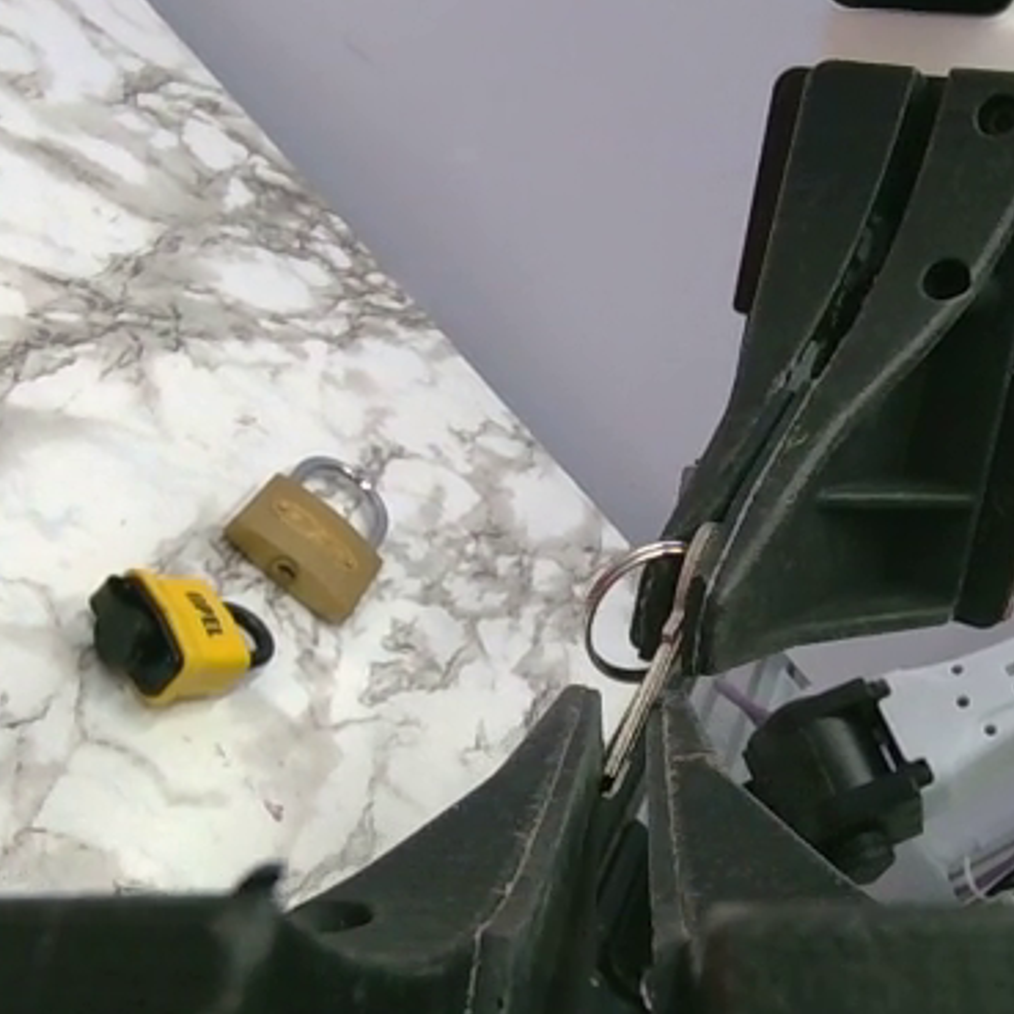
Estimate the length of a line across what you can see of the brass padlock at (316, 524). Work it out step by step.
Physical size ≈ 6.4 cm
Edge pixels: (270, 484), (376, 576)
Size in pixels = √((376 − 270)² + (576 − 484)²) = 140 px
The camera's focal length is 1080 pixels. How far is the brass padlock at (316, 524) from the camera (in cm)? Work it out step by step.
Distance = focal length × physical size / size in pixels = 1080 × 6.4 / 140 = 49.4 cm
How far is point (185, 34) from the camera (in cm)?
76.5
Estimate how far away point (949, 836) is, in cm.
85.8
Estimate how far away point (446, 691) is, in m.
0.534
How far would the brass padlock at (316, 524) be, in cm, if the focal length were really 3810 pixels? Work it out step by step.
Distance = focal length × physical size / size in pixels = 3810 × 6.4 / 140 = 174.2 cm
